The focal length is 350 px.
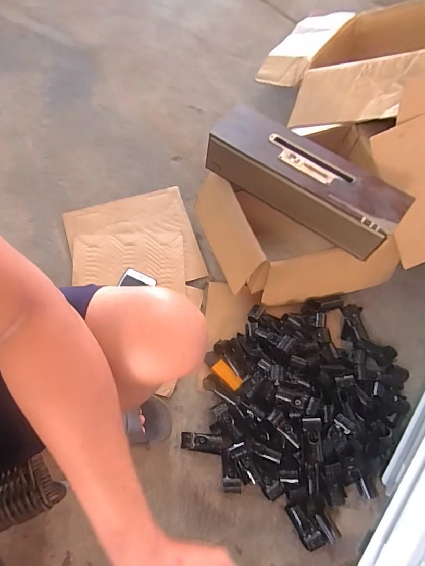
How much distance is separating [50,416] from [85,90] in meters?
1.090

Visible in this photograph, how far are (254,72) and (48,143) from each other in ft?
2.031

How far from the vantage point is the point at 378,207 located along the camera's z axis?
0.721m

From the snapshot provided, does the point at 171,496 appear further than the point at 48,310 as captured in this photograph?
Yes

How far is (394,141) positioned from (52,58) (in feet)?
3.326

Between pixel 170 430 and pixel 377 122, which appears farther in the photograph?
pixel 377 122

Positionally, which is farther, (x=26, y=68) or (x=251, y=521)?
(x=26, y=68)

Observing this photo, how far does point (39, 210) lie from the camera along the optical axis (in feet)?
2.947

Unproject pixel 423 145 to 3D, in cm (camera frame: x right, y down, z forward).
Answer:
(39.6, -24.5, 81.8)

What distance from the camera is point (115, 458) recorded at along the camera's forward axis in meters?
0.278

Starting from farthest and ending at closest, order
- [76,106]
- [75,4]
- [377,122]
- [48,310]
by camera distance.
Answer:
[75,4] → [76,106] → [377,122] → [48,310]

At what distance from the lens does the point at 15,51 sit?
1.223 metres

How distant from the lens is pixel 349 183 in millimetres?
734

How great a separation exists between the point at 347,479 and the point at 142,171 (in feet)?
2.843

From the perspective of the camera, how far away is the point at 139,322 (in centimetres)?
33.6

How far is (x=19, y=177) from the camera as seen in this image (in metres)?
0.949

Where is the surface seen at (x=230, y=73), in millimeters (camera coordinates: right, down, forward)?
(34, -584, 1182)

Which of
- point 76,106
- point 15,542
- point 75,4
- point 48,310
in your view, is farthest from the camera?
point 75,4

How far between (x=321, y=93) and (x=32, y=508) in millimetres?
1064

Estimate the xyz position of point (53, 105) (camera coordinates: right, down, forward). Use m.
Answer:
(-0.464, -0.490, 1.066)

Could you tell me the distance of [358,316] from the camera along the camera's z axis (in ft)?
2.712

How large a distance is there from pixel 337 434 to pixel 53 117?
1.087 m

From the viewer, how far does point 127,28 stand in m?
1.234
